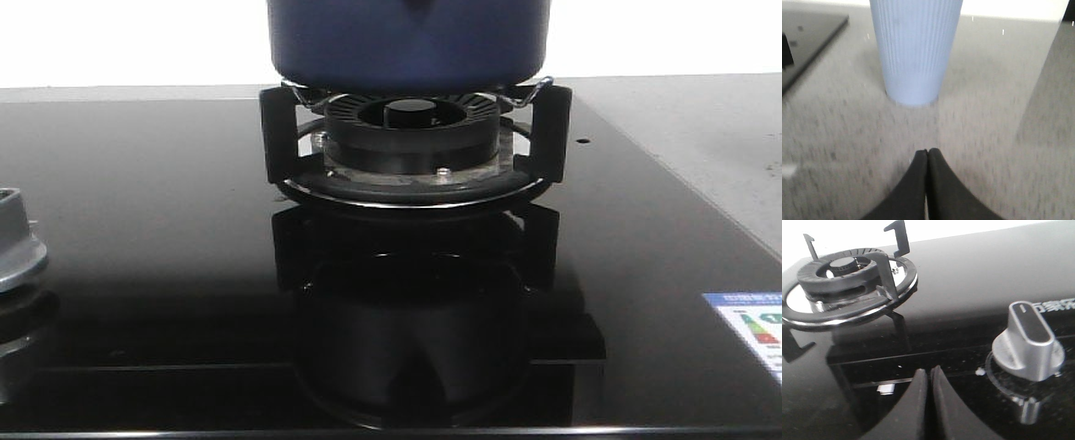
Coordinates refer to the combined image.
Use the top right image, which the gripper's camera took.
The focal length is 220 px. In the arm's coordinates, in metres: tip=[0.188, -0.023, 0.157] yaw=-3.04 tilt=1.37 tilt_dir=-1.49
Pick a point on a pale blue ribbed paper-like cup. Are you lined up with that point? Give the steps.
Pale blue ribbed paper-like cup: pixel (915, 48)
Spot straight below the gripper: (929, 210)
Gap right in the image ≈ -0.012 m
Gap up in the image ≈ 0.093 m
Image right, in the arm's axes = (cos(yaw), sin(yaw)) = (cos(-3.04), sin(-3.04)) = (-0.995, -0.101)
Image up, in the arm's axes = (-sin(yaw), cos(yaw)) = (0.101, -0.995)
Move = gap right × image right + gap up × image up = -0.012 × (-0.995, -0.101) + 0.093 × (0.101, -0.995) = (0.021, -0.091) m
Goal = tip + move = (0.188, -0.023) + (0.021, -0.091) = (0.209, -0.114) m
Distance to move = √(0.021² + (-0.091)²) = 0.093 m
Lined up (within 0.02 m)? 0.093 ≥ 0.02, so no
